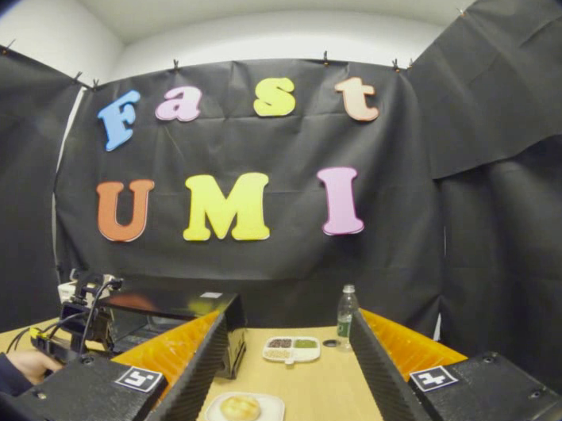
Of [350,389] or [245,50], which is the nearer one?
[350,389]

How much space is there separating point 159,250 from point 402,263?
1.03 m

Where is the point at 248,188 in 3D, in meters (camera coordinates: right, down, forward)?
(-0.137, -0.105, 1.042)

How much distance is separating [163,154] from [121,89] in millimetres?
644

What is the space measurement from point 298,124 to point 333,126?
0.521ft

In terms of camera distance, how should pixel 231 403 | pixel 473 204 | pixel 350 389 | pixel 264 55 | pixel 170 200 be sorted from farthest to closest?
pixel 264 55
pixel 170 200
pixel 473 204
pixel 350 389
pixel 231 403

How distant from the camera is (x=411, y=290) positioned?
0.92m

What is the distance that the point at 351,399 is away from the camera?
1.188ft

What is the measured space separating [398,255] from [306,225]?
0.42 meters

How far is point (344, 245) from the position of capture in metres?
0.98

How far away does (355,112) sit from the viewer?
3.560ft

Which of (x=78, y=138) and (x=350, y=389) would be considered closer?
(x=350, y=389)

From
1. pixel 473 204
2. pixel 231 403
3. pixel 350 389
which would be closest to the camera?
pixel 231 403

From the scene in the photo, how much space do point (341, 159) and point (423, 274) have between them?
0.67 metres

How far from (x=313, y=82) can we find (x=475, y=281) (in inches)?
49.65

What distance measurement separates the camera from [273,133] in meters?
1.08

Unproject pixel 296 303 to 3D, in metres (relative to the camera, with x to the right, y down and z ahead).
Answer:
(0.060, 0.416, 0.938)

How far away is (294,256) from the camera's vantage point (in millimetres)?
969

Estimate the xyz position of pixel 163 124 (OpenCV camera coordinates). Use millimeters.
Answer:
(-572, -476, 1076)

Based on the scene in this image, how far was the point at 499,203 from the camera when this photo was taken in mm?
623

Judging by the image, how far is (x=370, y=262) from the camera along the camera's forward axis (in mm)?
965

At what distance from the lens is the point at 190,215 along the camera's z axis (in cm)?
102.0

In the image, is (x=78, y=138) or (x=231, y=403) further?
(x=78, y=138)
